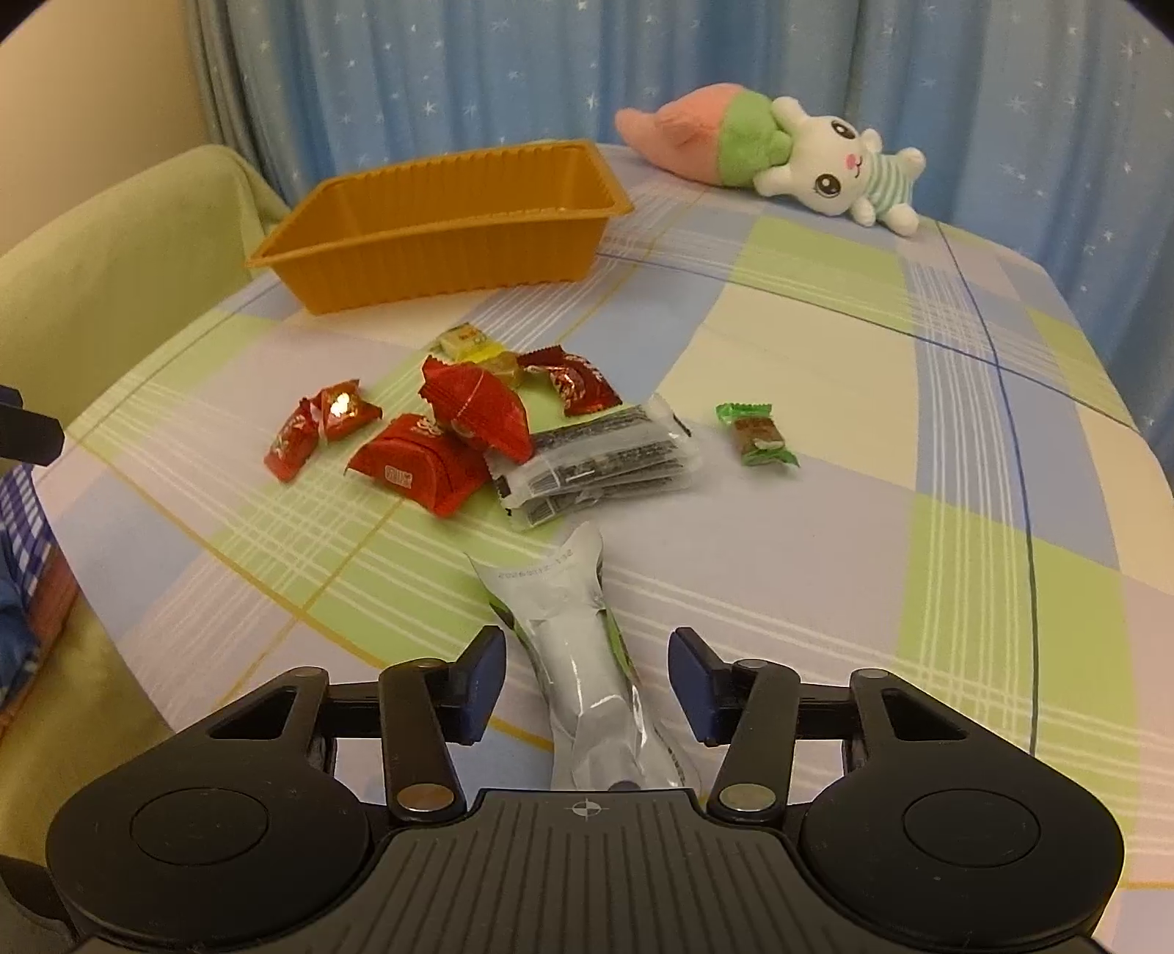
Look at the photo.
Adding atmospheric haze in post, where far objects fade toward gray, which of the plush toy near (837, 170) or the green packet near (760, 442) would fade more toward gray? the plush toy
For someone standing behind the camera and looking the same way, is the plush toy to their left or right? right
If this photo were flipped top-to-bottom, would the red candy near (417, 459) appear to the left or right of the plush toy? left
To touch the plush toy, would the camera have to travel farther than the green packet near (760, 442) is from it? yes
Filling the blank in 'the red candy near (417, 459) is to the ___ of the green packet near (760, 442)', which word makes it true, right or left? left
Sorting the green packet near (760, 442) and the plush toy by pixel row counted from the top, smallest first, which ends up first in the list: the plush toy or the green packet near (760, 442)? the plush toy
